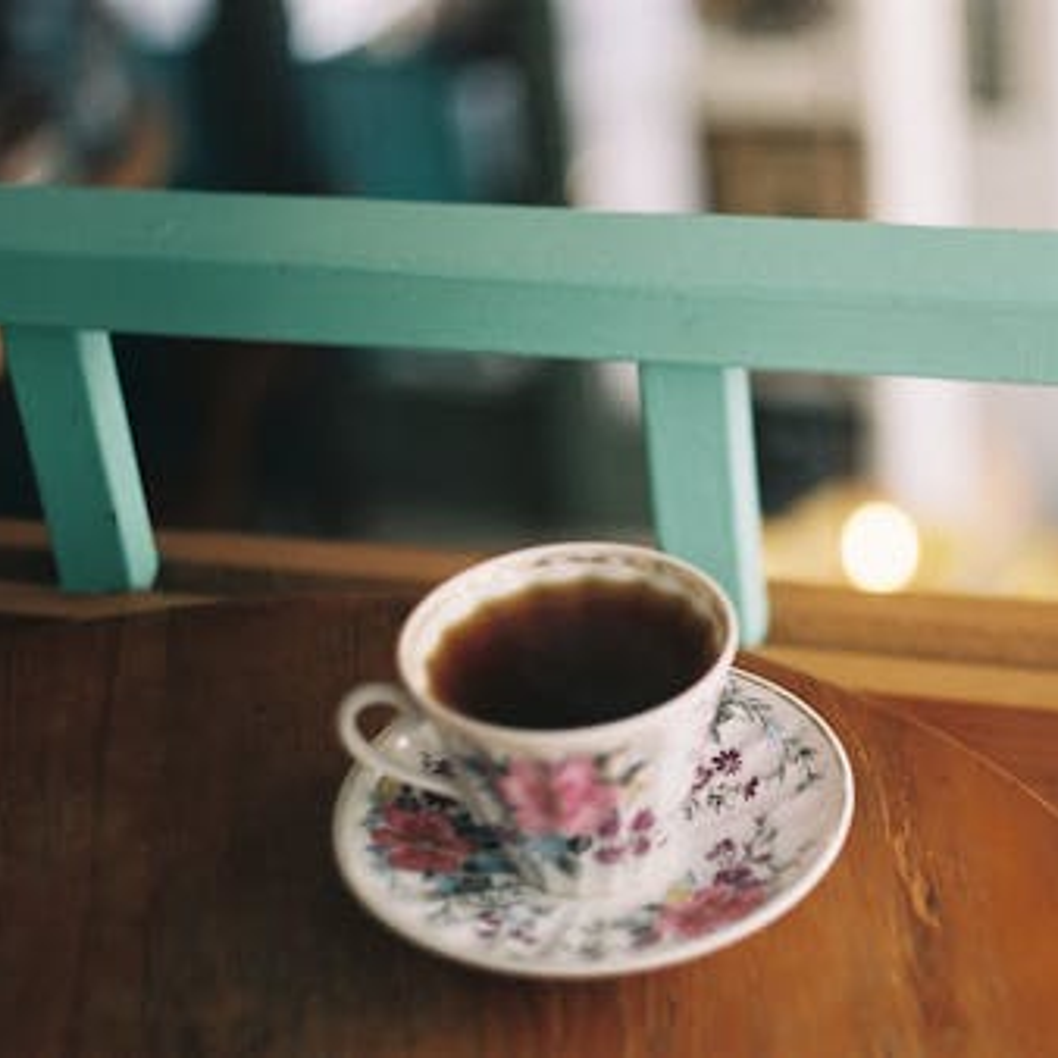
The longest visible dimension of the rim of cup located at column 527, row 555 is 9.2 cm.
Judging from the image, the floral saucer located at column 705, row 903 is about 13.5 cm long.
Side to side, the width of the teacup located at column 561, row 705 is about 9.5 cm.
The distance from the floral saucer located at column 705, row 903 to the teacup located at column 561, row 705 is 6.7 cm.
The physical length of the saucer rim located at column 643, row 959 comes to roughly 12.7 cm.
